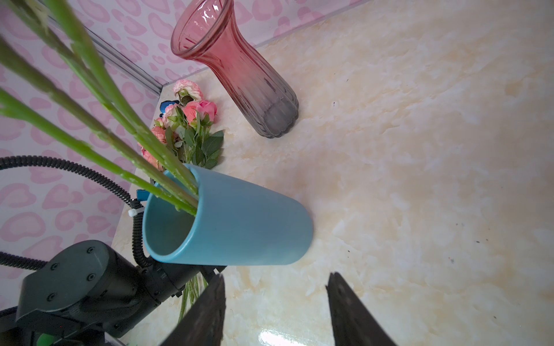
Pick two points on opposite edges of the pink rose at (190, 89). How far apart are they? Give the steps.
Physical size ≈ 7.2 cm
Edges: (173, 87), (201, 91)
Apparent size = √((201 − 173)² + (91 − 87)²) = 28 px
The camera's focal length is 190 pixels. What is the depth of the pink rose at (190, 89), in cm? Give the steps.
Depth = focal length × physical size ÷ apparent size = 190 × 7.2 ÷ 28 = 48.9 cm
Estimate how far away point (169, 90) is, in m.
0.702
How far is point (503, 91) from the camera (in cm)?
24.5
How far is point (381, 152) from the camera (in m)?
0.294
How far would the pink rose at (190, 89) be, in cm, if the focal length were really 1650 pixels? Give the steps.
Depth = focal length × physical size ÷ apparent size = 1650 × 7.2 ÷ 28 = 424.3 cm
